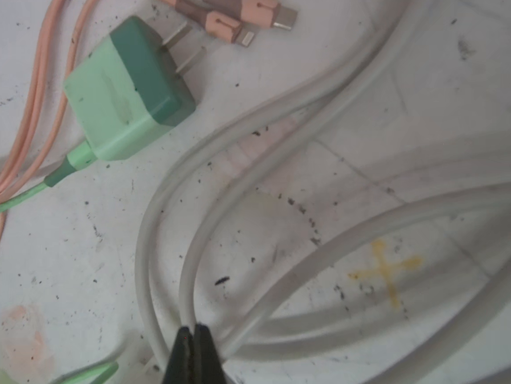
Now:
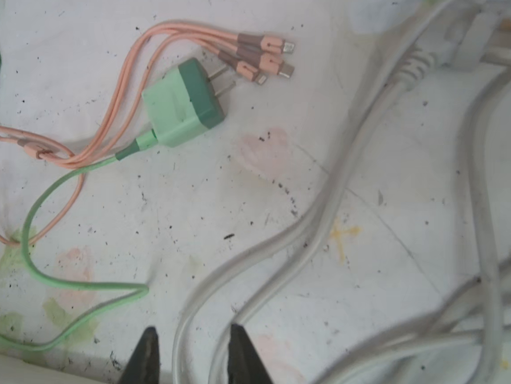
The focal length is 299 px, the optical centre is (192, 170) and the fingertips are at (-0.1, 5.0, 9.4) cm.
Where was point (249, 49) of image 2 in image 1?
out of view
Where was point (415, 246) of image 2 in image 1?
out of view
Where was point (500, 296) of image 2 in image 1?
out of view
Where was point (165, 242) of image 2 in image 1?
[134, 293]
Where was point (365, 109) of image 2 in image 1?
[419, 69]
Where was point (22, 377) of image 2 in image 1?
out of view
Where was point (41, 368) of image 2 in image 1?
out of view
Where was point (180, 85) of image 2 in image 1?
[116, 65]
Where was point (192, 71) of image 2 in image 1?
[133, 41]
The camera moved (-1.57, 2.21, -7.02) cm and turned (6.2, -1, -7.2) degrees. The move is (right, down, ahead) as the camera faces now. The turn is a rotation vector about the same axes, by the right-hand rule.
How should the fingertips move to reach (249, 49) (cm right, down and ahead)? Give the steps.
Same point in image 1: out of view, so can't triangulate
Estimated depth ≈ 20.3 cm
Right of the camera ≈ 3.8 cm
Down from the camera ≈ -7.7 cm
Offset = (right, down, depth) - fingertips = (3.8, -7.7, 20.3) - (-0.1, 5.0, 9.4) = (3.9, -12.7, 10.9) cm
Between the fingers? no
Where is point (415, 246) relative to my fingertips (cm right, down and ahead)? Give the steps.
Same point in image 1: out of view, so can't triangulate
Estimated depth ≈ 16.9 cm
Right of the camera ≈ 12.6 cm
Down from the camera ≈ 4.0 cm
Offset = (right, down, depth) - fingertips = (12.6, 4.0, 16.9) - (-0.1, 5.0, 9.4) = (12.7, -1.0, 7.5) cm
Between the fingers? no
